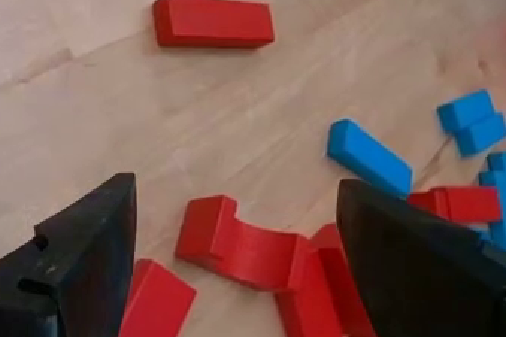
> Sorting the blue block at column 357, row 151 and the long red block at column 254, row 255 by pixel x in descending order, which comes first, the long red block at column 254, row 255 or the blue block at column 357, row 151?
The blue block
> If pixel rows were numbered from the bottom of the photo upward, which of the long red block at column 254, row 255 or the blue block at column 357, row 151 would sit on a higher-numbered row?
The blue block
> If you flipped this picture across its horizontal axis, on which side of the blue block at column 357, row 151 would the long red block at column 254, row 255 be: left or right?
Left
